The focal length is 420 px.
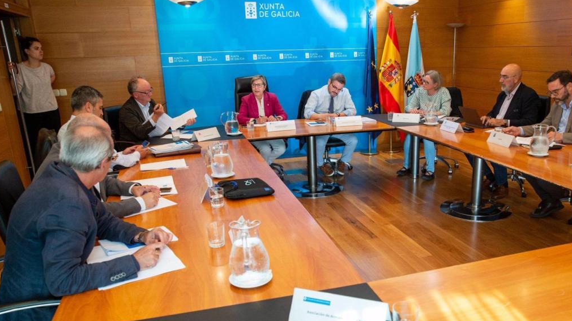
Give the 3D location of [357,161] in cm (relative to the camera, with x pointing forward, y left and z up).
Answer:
(578, -97, -2)

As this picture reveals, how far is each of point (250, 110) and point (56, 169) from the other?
331 centimetres

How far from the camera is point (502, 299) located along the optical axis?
1.21m

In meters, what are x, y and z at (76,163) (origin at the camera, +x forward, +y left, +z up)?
(1.47, 0.73, -0.01)

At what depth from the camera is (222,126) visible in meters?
4.62

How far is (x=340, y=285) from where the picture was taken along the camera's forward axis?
1.32 m

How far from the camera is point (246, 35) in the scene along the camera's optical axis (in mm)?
5514

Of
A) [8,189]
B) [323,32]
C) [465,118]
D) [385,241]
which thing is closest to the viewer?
[8,189]

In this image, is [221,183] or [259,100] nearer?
[221,183]

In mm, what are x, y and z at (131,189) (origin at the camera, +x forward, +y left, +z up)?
(2256, 822, -152)

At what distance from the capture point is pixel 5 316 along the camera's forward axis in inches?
59.2

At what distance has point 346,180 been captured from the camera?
495cm

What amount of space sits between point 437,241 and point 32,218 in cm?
279

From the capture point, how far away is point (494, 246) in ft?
10.4

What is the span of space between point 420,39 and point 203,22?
312cm

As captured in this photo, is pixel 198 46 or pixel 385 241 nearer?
pixel 385 241

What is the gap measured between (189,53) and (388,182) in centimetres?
292

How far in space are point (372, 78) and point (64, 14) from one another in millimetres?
3991

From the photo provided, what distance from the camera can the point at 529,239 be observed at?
3.25 m

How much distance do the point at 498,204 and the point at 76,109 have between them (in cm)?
359

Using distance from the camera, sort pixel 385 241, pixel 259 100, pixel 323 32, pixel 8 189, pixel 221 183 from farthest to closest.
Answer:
pixel 323 32 > pixel 259 100 > pixel 385 241 > pixel 221 183 > pixel 8 189

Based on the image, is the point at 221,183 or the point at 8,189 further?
the point at 221,183

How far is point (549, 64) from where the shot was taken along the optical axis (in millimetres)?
5020
